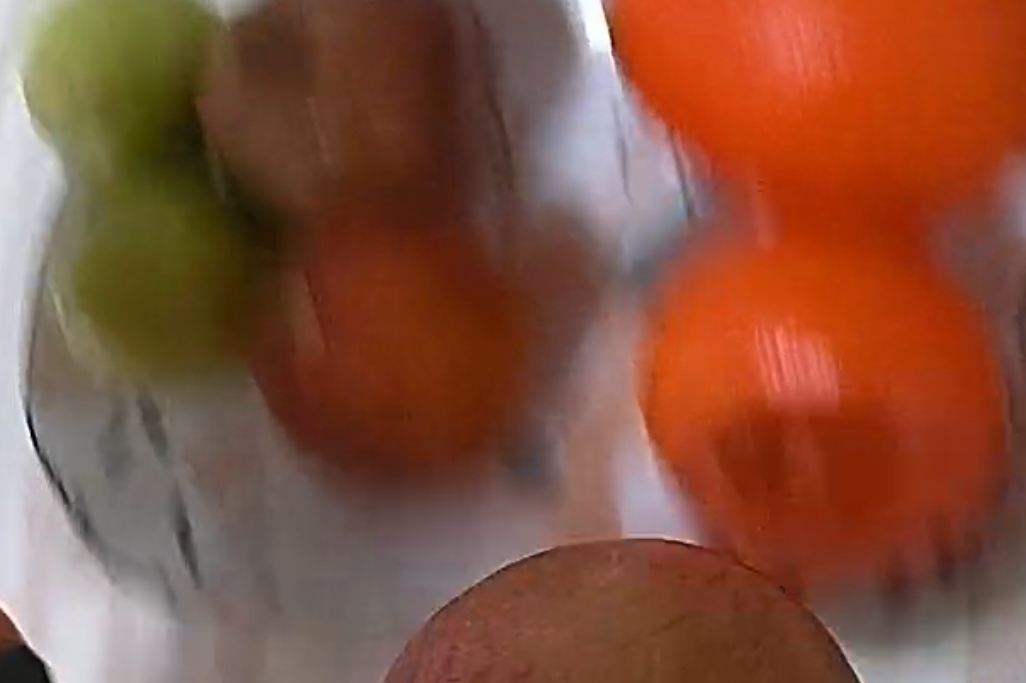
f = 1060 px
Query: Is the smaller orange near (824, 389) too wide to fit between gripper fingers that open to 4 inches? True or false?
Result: false
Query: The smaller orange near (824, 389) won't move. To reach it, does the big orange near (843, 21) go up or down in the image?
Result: down
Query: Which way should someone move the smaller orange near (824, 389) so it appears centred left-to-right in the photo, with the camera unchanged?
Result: left
